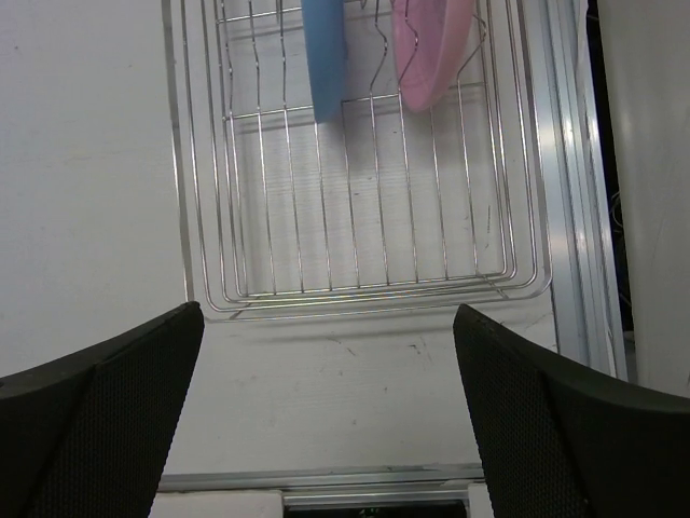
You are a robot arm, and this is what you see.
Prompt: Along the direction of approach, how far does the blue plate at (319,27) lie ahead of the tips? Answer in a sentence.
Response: The blue plate at (319,27) is 22.5 cm ahead.

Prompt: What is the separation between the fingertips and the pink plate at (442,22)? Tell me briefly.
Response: My estimate: 26.5 cm.

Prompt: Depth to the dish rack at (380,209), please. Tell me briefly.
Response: Roughly 45.7 cm from the viewpoint.

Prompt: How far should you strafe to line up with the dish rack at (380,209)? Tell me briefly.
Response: About 4.2 cm to the right, I think.

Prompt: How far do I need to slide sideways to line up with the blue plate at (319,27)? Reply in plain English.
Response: Roughly 1.3 cm to the left for the blue plate at (319,27).

